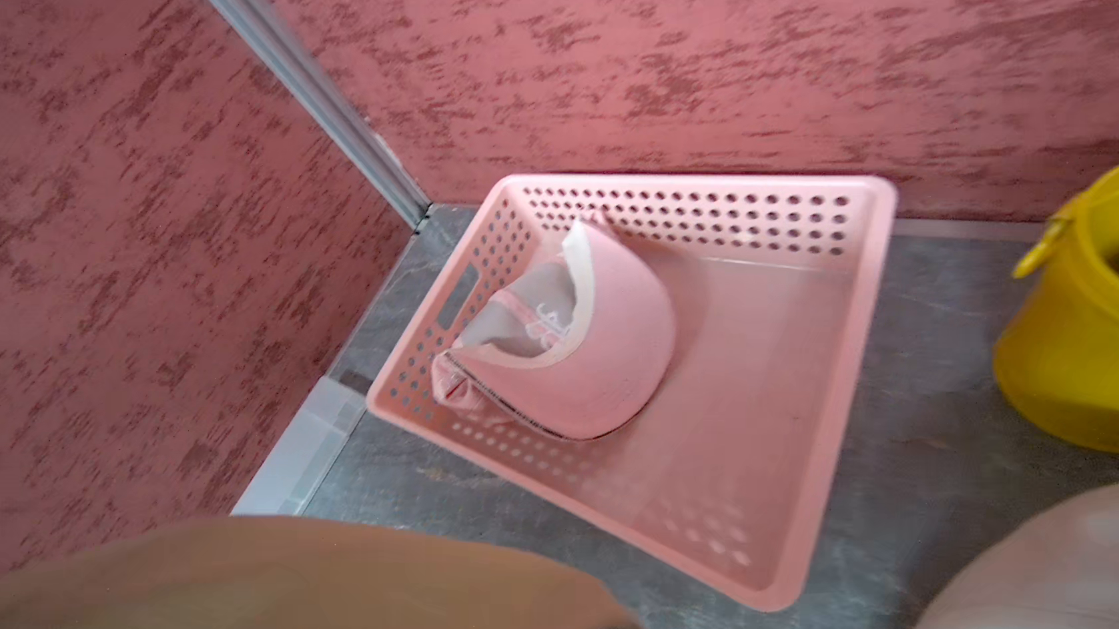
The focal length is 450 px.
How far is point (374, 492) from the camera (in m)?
0.443
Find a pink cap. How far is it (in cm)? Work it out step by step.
Pixel: (577, 390)
Edge pixels: (511, 412), (652, 272)
Size in pixels = sqrt((652 - 511)^2 + (412 - 272)^2) = 199 px
Real size ≈ 15.6 cm
Depth = focal length * real size / size in pixels = 450 * 15.6 / 199 = 35.3 cm
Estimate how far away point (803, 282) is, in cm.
35.7
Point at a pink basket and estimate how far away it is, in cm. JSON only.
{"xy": [706, 482], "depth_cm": 31.9}
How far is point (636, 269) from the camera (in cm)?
37.4
